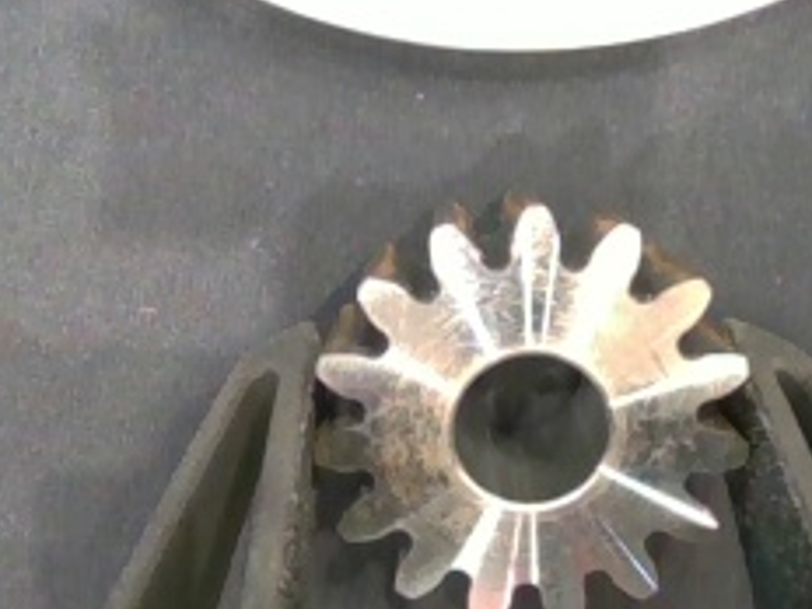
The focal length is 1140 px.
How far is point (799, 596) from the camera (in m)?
0.09
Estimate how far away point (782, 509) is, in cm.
9.8
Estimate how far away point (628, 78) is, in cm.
12.0
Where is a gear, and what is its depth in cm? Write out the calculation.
Pixel: (530, 341)
Edge pixels: (533, 204), (533, 582)
Apparent size = 582 − 204 = 378 px
Actual size ≈ 3.8 cm
Distance from the camera = focal length × actual size / apparent size = 1140 × 3.8 / 378 = 11.5 cm
